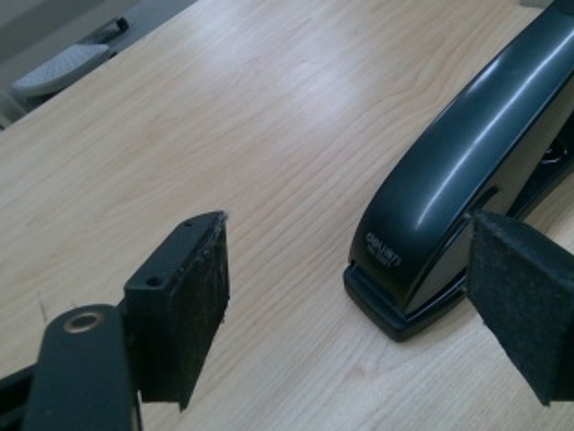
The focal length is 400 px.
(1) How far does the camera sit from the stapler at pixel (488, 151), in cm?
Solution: roughly 15.7 centimeters
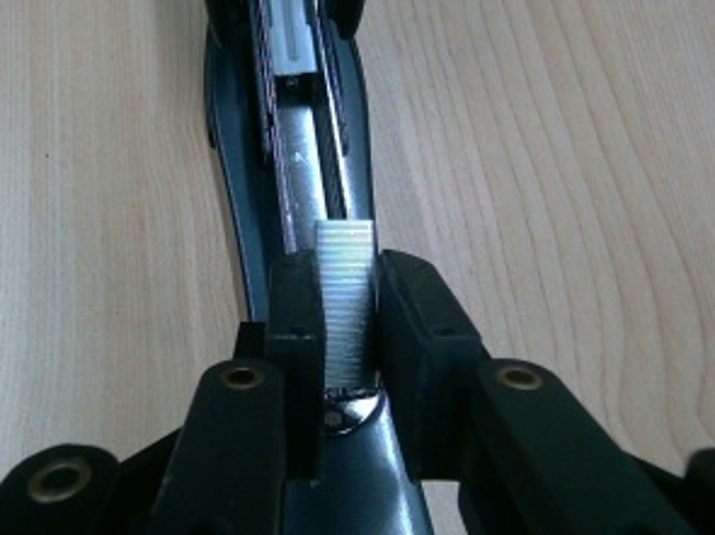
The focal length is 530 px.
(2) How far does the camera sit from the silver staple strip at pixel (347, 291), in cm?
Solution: roughly 10.6 centimeters
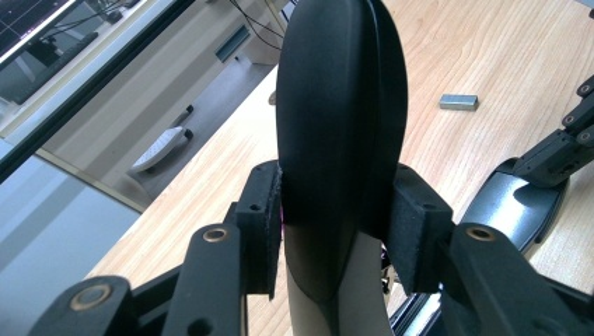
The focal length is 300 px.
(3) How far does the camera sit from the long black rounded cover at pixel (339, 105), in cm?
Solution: roughly 7.3 centimeters
